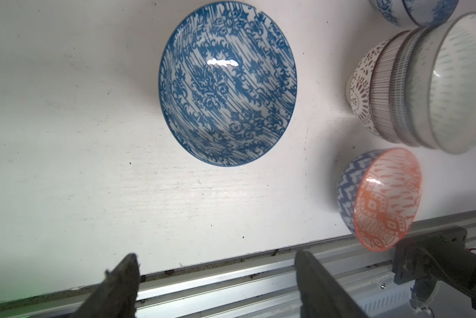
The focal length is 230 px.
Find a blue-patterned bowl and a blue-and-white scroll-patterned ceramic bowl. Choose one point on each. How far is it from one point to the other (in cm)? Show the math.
Blue-patterned bowl: pixel (351, 179), depth ≈ 26.2 cm
Blue-and-white scroll-patterned ceramic bowl: pixel (228, 77), depth ≈ 22.6 cm
Offset in the image plane ≈ 17.3 cm
Depth offset = 26.2 - 22.6 = 3.6 cm
Straight-line distance = √(offset in the image plane² + depth offset²) = √(17.3² + 3.6²) = 17.7 cm
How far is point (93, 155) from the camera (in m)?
0.201
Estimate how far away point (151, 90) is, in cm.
21.1
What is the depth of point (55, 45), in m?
0.181
